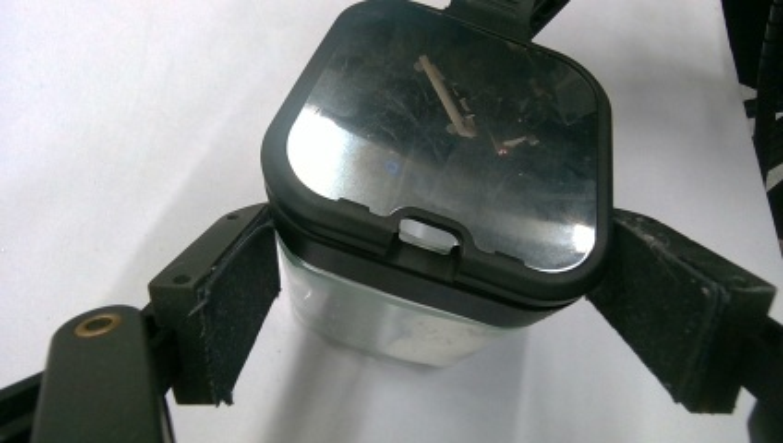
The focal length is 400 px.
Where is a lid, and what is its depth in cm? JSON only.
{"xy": [442, 124], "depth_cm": 8.1}
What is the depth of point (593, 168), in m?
0.08
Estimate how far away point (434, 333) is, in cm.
9.2
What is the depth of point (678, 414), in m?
0.15
